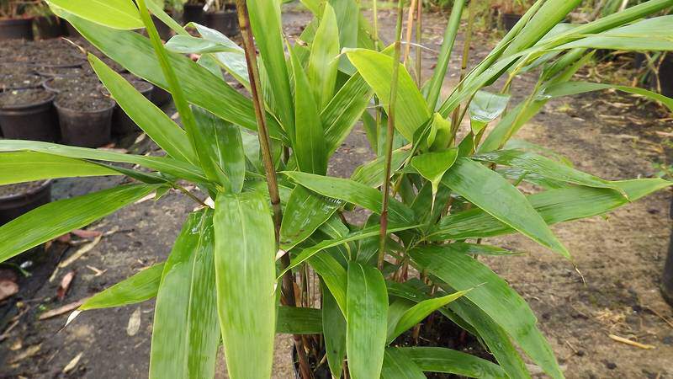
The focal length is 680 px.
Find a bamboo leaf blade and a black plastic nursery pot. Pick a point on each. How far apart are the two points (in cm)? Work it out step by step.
Bamboo leaf blade: pixel (500, 203), depth ≈ 74.7 cm
Black plastic nursery pot: pixel (85, 125), depth ≈ 202.9 cm
Gap in the image plane ≈ 95.6 cm
Depth gap = 202.9 - 74.7 = 128.2 cm
Distance = √(gap in the image plane² + depth gap²) = √(95.6² + 128.2²) = 159.9 cm
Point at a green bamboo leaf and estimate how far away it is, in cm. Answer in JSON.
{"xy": [184, 70], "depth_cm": 82.9}
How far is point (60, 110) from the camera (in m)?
2.039
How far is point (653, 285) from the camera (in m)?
1.380
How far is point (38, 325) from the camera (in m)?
1.345
